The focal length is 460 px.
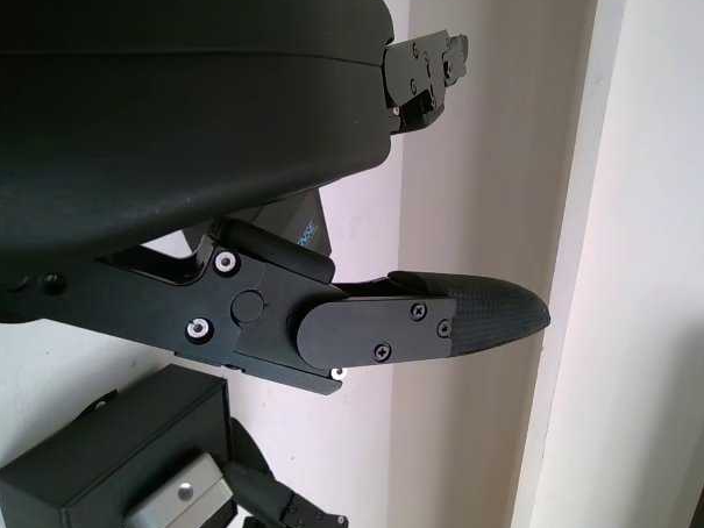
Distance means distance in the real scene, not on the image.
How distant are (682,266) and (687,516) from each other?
0.349m

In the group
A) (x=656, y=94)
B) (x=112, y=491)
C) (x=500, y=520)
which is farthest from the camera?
(x=500, y=520)

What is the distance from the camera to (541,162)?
489mm

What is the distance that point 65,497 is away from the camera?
0.139m

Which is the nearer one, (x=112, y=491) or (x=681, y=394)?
(x=112, y=491)

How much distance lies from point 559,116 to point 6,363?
1.626ft

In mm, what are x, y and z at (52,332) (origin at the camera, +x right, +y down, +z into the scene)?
(-105, 24, 159)

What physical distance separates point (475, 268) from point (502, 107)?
183mm

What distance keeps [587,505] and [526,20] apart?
612 mm

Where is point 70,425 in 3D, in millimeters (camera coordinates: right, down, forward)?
(-104, 60, 168)

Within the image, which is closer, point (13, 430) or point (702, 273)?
point (13, 430)

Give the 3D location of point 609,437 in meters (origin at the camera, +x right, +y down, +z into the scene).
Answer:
(0.327, 0.221, 0.578)

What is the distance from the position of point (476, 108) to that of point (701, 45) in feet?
0.700

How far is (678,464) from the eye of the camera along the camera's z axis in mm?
575

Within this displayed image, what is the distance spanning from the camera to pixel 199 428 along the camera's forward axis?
19.1 centimetres

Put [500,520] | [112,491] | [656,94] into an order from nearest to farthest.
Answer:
[112,491]
[656,94]
[500,520]

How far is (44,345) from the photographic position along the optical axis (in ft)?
0.513

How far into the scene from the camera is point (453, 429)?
0.620 metres

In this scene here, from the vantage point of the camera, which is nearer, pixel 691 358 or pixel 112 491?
pixel 112 491

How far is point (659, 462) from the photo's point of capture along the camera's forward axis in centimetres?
57.8

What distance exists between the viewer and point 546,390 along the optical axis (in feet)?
1.736

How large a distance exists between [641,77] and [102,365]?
1.712ft

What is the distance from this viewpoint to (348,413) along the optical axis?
1.565ft
